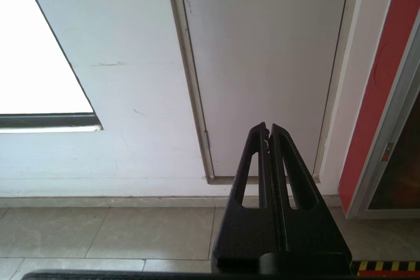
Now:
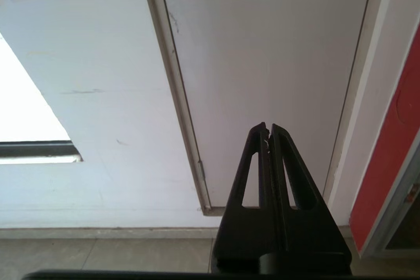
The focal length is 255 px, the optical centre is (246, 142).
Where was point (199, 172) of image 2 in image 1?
[205, 141]
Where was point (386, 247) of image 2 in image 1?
[369, 207]
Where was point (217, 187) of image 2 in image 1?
[221, 158]
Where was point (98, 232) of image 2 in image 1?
[112, 200]
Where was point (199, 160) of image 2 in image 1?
[205, 130]
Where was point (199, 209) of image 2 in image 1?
[203, 177]
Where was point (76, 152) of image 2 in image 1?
[98, 122]
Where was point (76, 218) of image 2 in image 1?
[92, 187]
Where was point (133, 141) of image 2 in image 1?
[148, 111]
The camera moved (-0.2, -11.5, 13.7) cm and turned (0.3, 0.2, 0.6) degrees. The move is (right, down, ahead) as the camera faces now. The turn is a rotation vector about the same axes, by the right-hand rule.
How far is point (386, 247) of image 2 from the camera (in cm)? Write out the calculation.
Match in image 1: (369, 207)
Lens distortion: small
Without the rotation = (369, 207) rotated by (-0.3, -0.2, -0.6) degrees = (369, 207)
Disparity in y = 207 − 247 = -40 px
Pixels from centre = 207 − 142 = 65 px
Depth = (focal length × move down − pixels from centre × move ahead) ÷ disparity = (255 × (-11.5) − 65 × 13.7) ÷ (-40) = (-2932.5 − 890.5) ÷ (-40) = -3823 ÷ (-40) = 95.6 cm
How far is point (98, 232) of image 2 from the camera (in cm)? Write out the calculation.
Match in image 1: (112, 200)
Lens distortion: small
Without the rotation = (112, 200) rotated by (-0.3, -0.2, -0.6) degrees = (111, 203)
Disparity in y = 203 − 232 = -29 px
Pixels from centre = 203 − 142 = 61 px
Depth = (focal length × move down − pixels from centre × move ahead) ÷ disparity = (255 × (-11.5) − 61 × 13.7) ÷ (-29) = (-2932.5 − 835.7) ÷ (-29) = -3768.2 ÷ (-29) = 129.9 cm
